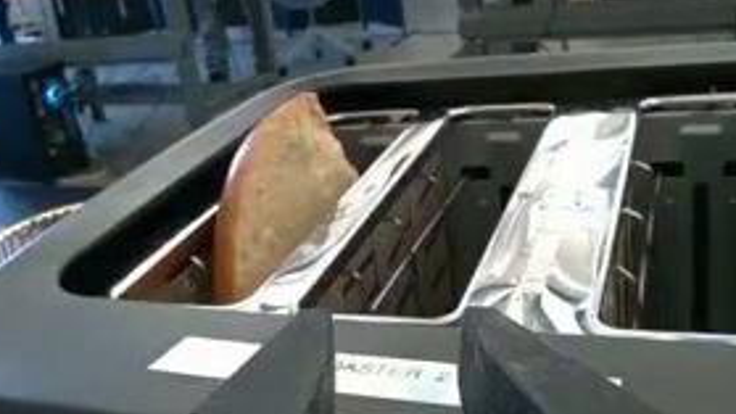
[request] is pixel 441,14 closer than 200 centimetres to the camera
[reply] Nope
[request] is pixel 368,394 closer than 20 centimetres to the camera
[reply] Yep
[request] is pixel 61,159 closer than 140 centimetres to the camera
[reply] Nope
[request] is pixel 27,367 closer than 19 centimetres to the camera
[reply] Yep
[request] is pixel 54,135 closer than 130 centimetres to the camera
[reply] Nope
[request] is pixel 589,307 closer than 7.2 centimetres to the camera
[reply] Nope
